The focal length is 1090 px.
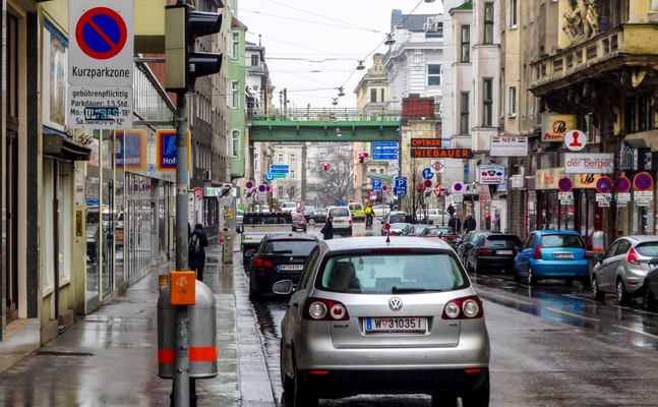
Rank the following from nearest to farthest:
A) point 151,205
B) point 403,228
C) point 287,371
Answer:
1. point 287,371
2. point 151,205
3. point 403,228

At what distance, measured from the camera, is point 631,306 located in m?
22.6

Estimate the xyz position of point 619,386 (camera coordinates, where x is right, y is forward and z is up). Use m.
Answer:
(2.97, 11.09, -1.86)

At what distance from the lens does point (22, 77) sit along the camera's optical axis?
13.0 m

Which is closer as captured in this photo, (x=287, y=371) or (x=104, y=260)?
(x=287, y=371)

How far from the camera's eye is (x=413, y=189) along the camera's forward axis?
73.9 m

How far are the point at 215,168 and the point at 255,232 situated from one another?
125 feet

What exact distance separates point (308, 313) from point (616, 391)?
363 cm

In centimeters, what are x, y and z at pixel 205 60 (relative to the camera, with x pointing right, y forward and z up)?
(-94, 832, 109)

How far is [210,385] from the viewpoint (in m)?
11.2

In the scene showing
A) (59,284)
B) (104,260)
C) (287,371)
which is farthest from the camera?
(104,260)

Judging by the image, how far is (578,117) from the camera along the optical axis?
139 feet

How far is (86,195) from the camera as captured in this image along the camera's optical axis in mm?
18469

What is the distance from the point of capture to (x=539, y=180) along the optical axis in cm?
4572

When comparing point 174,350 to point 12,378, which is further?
point 12,378

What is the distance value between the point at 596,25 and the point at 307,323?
3052cm

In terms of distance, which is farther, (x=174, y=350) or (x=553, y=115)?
(x=553, y=115)

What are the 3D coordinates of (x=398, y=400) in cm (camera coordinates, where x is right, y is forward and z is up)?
(68, 1071, -194)

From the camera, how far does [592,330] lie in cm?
1706

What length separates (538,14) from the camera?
4672 centimetres

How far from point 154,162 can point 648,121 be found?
15.5 metres

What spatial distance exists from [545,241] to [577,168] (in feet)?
26.7

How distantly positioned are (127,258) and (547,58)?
20.8 meters
